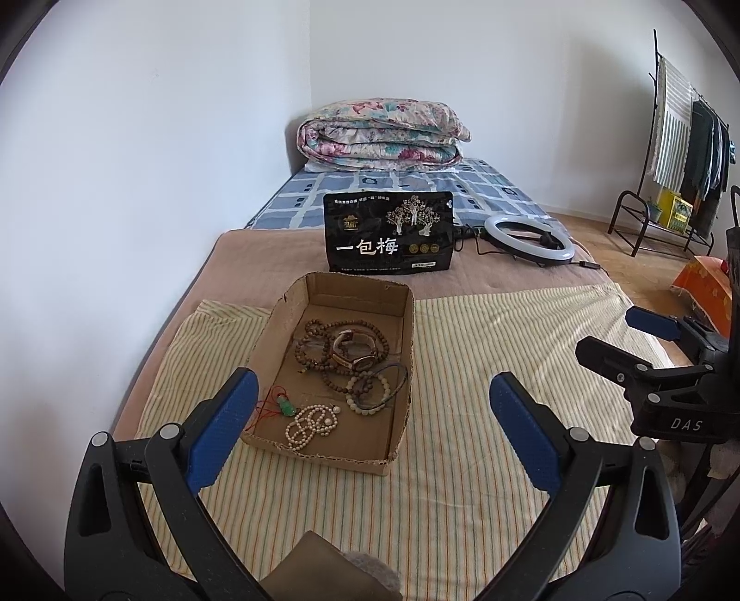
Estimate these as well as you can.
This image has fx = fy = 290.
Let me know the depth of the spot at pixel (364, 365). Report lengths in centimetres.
about 35.4 cm
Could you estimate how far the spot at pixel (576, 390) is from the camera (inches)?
about 12.4 in
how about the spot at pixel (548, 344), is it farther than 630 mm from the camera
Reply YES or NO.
NO
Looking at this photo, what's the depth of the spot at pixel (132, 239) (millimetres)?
about 334 mm
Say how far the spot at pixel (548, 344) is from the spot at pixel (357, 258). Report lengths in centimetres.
about 36.4 cm
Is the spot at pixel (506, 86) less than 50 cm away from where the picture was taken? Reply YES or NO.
NO
